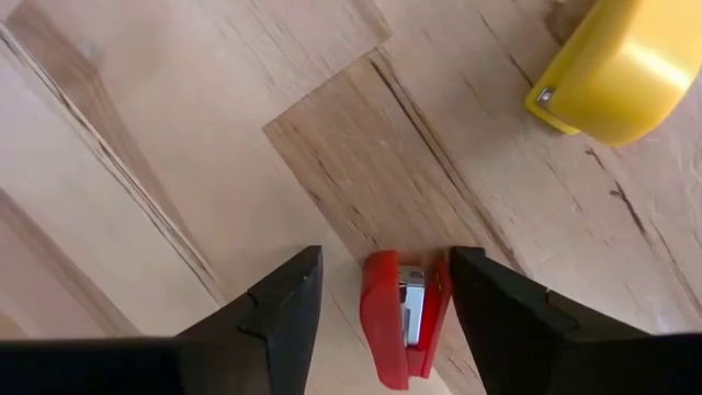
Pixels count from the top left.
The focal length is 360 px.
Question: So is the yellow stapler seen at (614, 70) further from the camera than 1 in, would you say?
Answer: yes

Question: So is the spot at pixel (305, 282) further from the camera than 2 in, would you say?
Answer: yes

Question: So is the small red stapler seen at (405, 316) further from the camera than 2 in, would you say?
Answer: yes

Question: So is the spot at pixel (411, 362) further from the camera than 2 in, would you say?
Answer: yes

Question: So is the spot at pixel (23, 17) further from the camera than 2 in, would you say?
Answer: yes

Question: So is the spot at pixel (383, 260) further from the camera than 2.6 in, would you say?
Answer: yes

